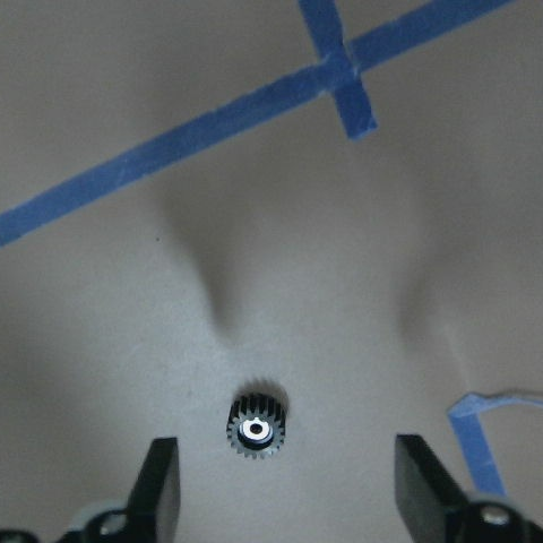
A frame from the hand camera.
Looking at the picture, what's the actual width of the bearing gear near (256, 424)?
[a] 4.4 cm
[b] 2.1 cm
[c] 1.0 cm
b
